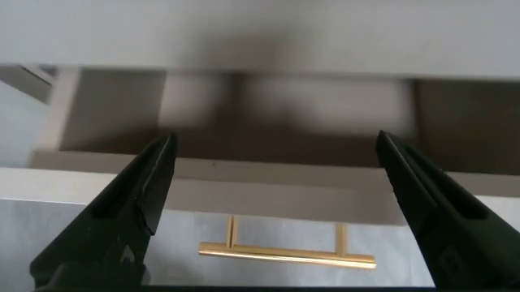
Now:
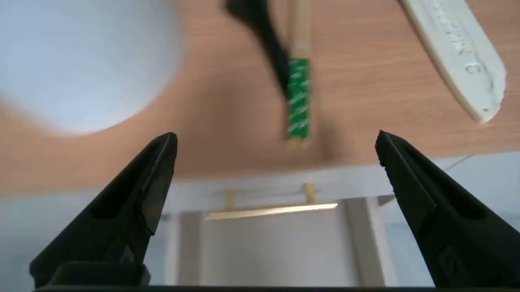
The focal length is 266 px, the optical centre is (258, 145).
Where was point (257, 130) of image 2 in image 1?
out of view
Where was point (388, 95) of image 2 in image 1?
out of view
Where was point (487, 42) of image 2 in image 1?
out of view
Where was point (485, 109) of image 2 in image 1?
out of view
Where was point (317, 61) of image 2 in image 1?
out of view
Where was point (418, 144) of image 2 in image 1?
out of view
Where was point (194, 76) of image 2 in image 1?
out of view
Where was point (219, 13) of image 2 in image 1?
out of view
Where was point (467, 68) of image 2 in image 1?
out of view
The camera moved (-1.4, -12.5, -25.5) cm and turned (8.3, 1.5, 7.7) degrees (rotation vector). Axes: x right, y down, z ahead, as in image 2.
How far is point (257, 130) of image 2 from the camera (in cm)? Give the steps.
In image 1: out of view, so can't triangulate
Estimated depth ≈ 21.4 cm
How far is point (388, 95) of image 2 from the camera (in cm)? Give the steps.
In image 1: out of view, so can't triangulate
Estimated depth ≈ 21.9 cm
